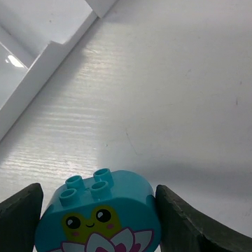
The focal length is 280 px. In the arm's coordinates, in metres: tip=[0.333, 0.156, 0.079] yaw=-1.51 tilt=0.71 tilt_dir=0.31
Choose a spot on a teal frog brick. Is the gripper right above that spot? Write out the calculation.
Teal frog brick: at (96, 232)
Spot straight below the gripper: (98, 190)
Gap right in the image ≈ 0.005 m
Gap up in the image ≈ -0.011 m
Image right, in the arm's axes = (cos(yaw), sin(yaw)) = (cos(-1.51), sin(-1.51)) = (0.061, -0.998)
Image up, in the arm's axes = (-sin(yaw), cos(yaw)) = (0.998, 0.061)
Move = gap right × image right + gap up × image up = 0.005 × (0.061, -0.998) + (-0.011) × (0.998, 0.061) = (-0.011, -0.006) m
Target = tip + move = (0.333, 0.156) + (-0.011, -0.006) = (0.322, 0.150) m
Length of the move = √((-0.011)² + (-0.006)²) = 0.013 m
Lined up (within 0.02 m)? 0.013 < 0.02, so yes
